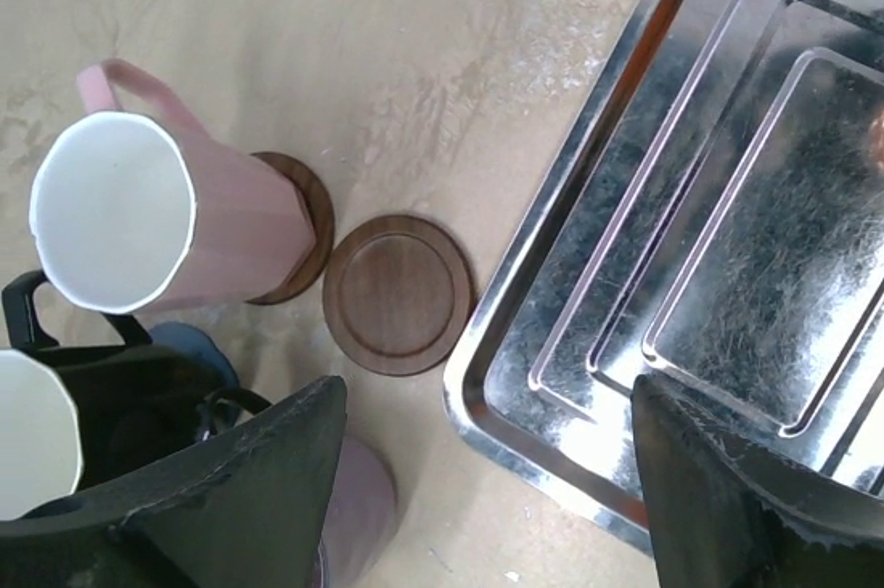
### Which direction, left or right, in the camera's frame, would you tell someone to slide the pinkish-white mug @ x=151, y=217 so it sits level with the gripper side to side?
Right.

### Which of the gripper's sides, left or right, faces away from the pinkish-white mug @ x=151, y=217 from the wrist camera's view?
Right.

